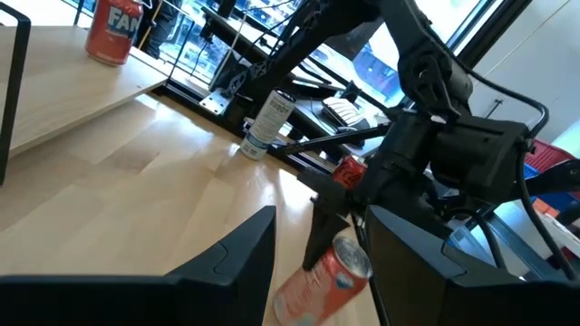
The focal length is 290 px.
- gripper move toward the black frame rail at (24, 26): left by 8.4 in, then up by 3.1 in, then forward by 5.7 in
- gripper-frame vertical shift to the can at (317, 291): down by 6.8 in
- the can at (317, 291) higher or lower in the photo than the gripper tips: lower
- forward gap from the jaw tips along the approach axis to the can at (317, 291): 5.8 in
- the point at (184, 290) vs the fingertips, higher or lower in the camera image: lower
